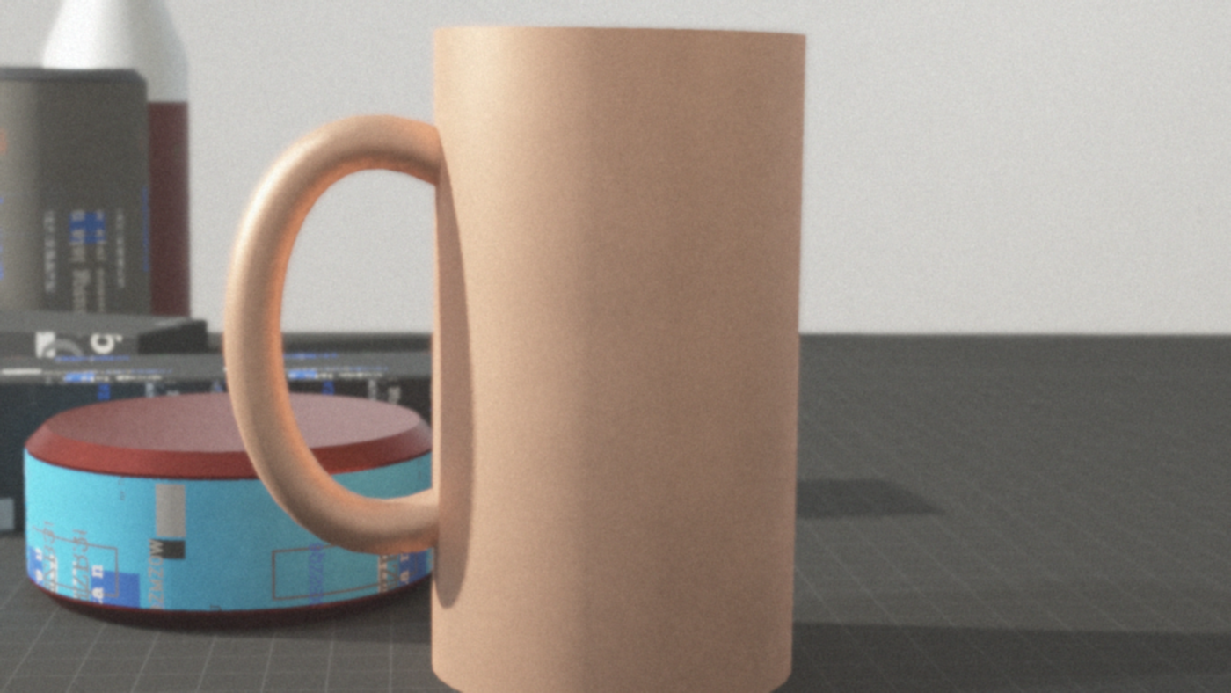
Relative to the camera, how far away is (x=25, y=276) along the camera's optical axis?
674 millimetres

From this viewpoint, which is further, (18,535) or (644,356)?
(18,535)

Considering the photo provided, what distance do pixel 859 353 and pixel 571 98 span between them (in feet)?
1.69

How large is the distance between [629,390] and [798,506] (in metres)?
0.19

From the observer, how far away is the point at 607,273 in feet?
1.11

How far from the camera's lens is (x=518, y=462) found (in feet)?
1.13

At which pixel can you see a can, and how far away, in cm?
(205, 516), 39.1 cm

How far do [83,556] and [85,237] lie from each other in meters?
0.30

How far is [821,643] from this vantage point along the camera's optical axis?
0.40 metres

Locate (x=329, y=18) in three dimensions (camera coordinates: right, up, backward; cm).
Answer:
(-42.9, 49.1, -308.4)

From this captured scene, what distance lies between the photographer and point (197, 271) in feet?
10.58

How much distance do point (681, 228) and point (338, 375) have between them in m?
0.18

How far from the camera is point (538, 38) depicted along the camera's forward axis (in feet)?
1.10

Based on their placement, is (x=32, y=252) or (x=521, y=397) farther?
(x=32, y=252)

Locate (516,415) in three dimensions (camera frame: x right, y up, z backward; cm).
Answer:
(-1.7, -1.2, -34.5)

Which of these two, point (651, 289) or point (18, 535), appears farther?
point (18, 535)

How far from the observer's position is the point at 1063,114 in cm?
268.0

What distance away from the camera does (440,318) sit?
0.36 meters
